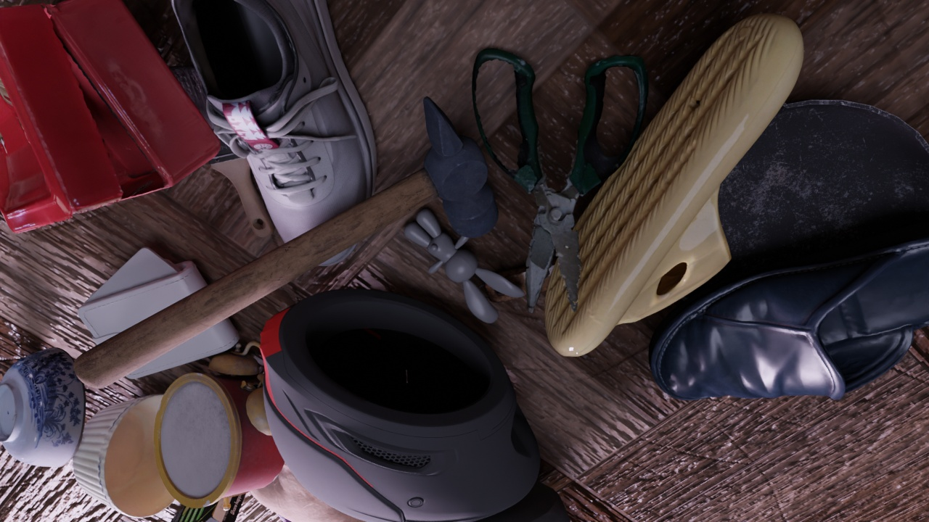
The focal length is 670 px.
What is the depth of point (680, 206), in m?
0.421
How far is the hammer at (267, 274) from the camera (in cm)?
47.5
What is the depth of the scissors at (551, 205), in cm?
46.6
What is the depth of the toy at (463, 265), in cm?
55.7
